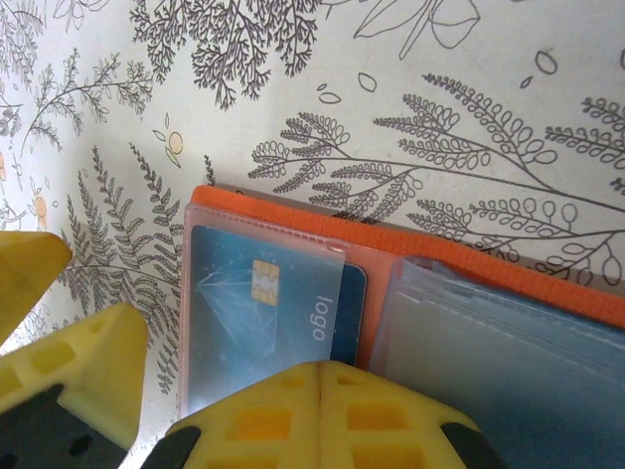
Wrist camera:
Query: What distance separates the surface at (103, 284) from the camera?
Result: Relative to the camera, the surface at (103, 284) sits at a depth of 175 mm.
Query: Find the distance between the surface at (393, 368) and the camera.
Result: The surface at (393, 368) sits 82 mm from the camera.
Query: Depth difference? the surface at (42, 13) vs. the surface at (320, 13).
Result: Along the optical axis, the surface at (42, 13) is offset behind the surface at (320, 13) by 81 mm.
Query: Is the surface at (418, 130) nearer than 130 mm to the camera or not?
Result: Yes.
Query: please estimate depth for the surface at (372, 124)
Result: From where the picture was taken, the surface at (372, 124) is about 87 mm away.
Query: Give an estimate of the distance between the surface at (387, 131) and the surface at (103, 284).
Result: The straight-line distance between the surface at (387, 131) and the surface at (103, 284) is 150 mm.
